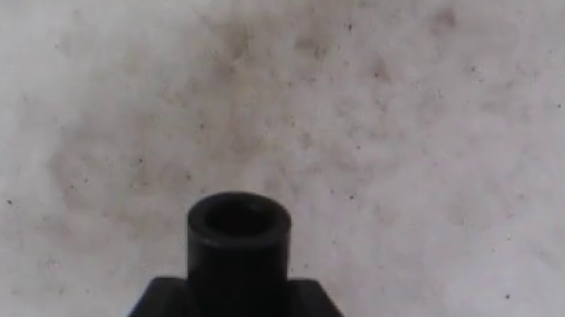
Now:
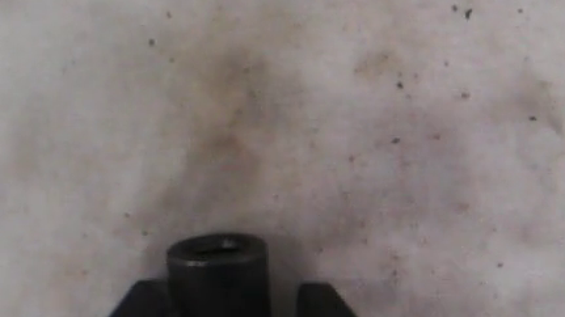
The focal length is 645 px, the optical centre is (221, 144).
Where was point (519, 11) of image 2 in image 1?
[375, 26]
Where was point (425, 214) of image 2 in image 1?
[324, 116]
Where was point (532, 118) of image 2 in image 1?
[378, 74]
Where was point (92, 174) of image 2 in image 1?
[163, 72]
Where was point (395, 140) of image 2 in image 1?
[312, 77]
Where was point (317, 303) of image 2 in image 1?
on the gripper
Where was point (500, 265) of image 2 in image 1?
[360, 147]
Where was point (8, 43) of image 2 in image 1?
[135, 6]
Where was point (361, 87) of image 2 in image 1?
[298, 49]
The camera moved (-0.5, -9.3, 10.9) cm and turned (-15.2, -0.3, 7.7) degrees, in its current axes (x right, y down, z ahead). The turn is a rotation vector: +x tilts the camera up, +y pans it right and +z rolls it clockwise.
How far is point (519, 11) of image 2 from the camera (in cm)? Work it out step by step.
In image 1: (375, 26)
Lens distortion: small
Without the rotation = (375, 26) rotated by (15.2, 0.3, -7.7) degrees = (362, -187)
Parallax in y = -187 − 11 = -198 px
Pixels from centre = -187 − 144 = -331 px
Depth = (focal length × move down − pixels from centre × move ahead) ÷ parallax = (645 × (-9.3) − (-331) × 10.9) ÷ (-198) = (-5998.5 − (-3607.9)) ÷ (-198) = -2390.6 ÷ (-198) = 12.1 cm
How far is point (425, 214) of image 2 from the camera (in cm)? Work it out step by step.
In image 1: (324, 116)
Lens distortion: small
Without the rotation = (324, 116) rotated by (15.2, 0.3, -7.7) degrees = (316, -76)
Parallax in y = -76 − 214 = -290 px
Pixels from centre = -76 − 144 = -220 px
Depth = (focal length × move down − pixels from centre × move ahead) ÷ parallax = (645 × (-9.3) − (-220) × 10.9) ÷ (-290) = (-5998.5 − (-2398)) ÷ (-290) = -3600.5 ÷ (-290) = 12.4 cm
